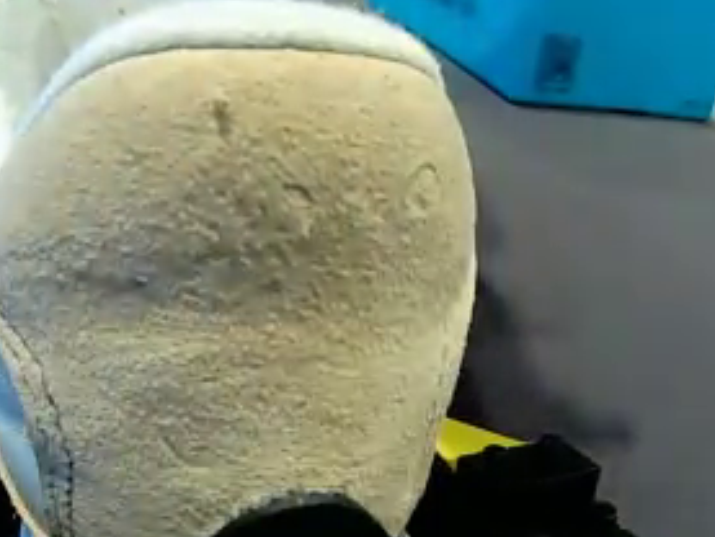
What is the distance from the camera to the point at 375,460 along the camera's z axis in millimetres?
74

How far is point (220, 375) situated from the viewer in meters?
0.060

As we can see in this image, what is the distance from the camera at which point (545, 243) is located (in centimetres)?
25.2

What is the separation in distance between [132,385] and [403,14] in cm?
60.4

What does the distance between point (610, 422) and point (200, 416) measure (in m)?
0.156

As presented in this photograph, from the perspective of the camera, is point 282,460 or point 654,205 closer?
point 282,460

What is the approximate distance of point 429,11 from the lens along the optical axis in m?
0.517

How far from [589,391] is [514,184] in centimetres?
14.7

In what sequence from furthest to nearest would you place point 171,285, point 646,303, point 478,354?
point 646,303 → point 478,354 → point 171,285

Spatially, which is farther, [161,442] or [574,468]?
[574,468]

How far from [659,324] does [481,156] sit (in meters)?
0.153

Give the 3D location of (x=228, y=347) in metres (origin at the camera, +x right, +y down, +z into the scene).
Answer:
(-0.014, 0.009, 0.060)

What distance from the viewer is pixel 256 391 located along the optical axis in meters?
0.063

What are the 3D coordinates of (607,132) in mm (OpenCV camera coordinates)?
(208, -100, 400)

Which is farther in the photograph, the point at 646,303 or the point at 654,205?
the point at 654,205

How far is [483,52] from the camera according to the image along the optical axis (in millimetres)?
441

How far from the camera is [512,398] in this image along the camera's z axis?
0.567 ft

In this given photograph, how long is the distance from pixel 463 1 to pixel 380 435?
18.78 inches

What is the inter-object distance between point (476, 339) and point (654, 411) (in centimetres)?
7.6

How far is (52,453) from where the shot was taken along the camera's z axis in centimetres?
5.8

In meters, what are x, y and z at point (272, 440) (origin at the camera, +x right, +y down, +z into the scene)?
(-0.010, 0.022, 0.065)

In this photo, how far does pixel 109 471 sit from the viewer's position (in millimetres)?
61

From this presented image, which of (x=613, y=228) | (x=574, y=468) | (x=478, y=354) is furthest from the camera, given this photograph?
(x=613, y=228)
